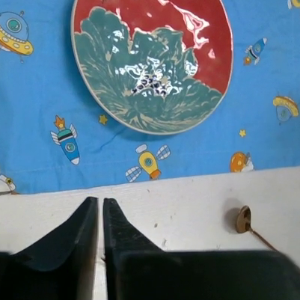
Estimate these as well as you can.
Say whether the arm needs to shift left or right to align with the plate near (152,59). Right
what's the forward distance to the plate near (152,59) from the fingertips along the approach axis 24.9 cm
